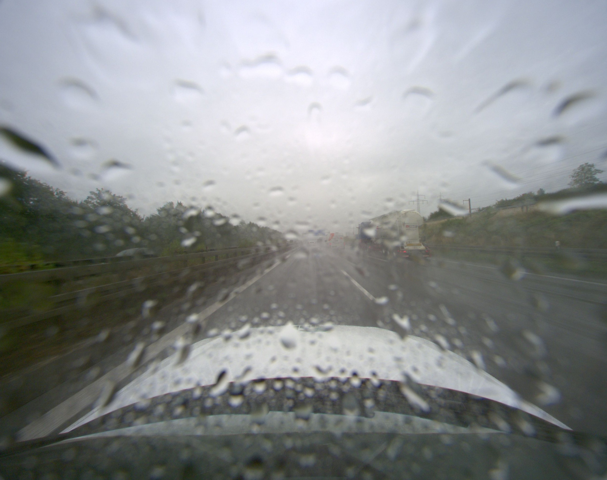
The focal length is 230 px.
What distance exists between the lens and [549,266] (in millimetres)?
11420

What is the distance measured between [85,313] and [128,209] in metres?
38.2

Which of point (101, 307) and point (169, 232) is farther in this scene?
point (169, 232)

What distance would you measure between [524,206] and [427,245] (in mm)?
14465

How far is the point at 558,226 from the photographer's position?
650 inches

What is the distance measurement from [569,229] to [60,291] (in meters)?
24.7

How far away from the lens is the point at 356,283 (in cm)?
791

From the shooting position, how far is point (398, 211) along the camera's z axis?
16854mm

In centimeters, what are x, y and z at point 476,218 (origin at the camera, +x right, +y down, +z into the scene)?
(1725, -209, 2327)

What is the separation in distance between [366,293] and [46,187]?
36.2 metres

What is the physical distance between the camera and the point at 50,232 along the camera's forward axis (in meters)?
25.7

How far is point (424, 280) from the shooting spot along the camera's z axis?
1568 cm

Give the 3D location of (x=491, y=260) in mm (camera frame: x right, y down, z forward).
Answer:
(12192, 1422, 15089)

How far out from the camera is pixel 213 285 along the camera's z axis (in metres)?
8.28

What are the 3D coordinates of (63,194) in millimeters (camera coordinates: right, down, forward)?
(-28312, -5037, 26363)

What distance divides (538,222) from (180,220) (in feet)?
190

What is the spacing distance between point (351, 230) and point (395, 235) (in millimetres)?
48674

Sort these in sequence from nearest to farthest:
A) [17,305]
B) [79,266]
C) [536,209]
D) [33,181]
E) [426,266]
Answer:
[17,305] → [79,266] → [426,266] → [536,209] → [33,181]

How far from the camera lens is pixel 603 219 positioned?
45.7 feet

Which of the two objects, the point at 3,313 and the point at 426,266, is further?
the point at 426,266

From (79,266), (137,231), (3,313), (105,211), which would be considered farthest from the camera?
(137,231)

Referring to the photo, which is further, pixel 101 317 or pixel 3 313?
pixel 101 317

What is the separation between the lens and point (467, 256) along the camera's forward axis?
1740 cm
